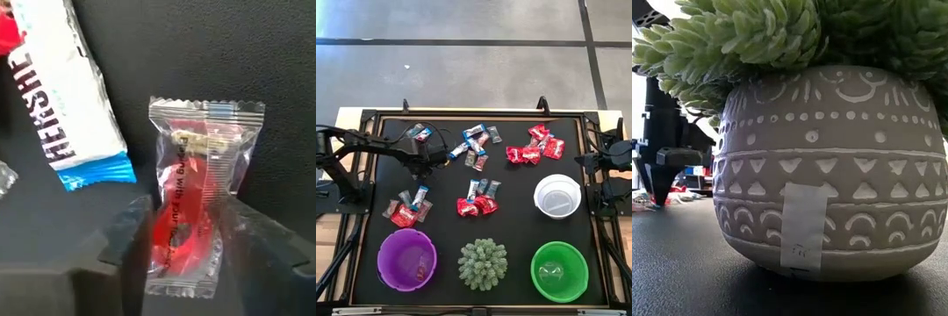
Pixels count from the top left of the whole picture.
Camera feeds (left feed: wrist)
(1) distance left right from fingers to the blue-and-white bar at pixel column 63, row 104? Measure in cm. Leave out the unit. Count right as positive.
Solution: -4.1
